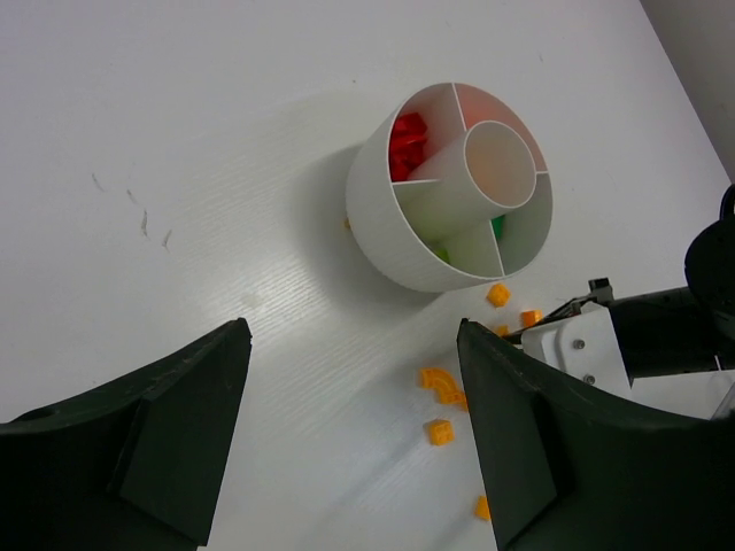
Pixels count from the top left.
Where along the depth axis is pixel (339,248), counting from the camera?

I'd estimate 0.364 metres.

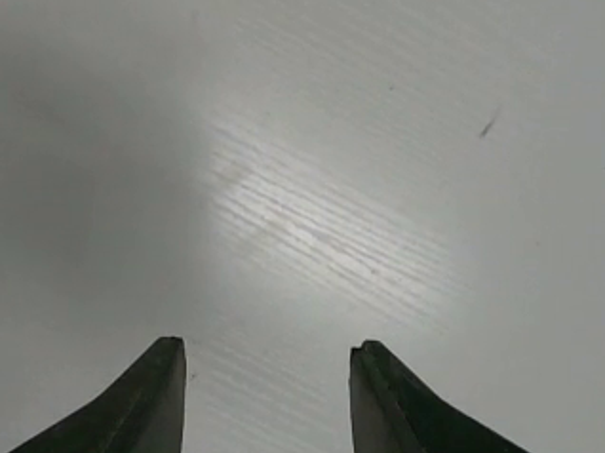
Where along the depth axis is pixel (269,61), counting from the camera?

I'd estimate 0.299 metres.

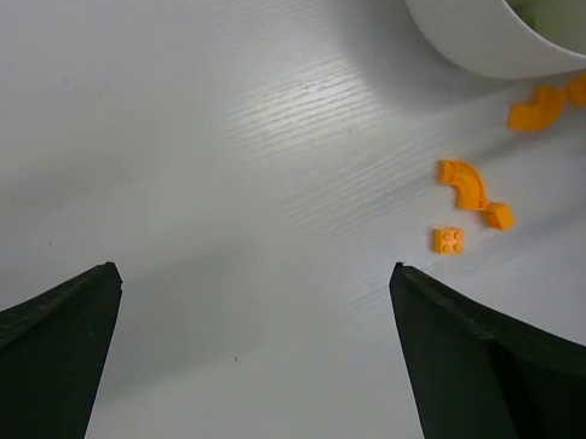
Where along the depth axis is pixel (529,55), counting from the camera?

I'd estimate 0.230 metres.

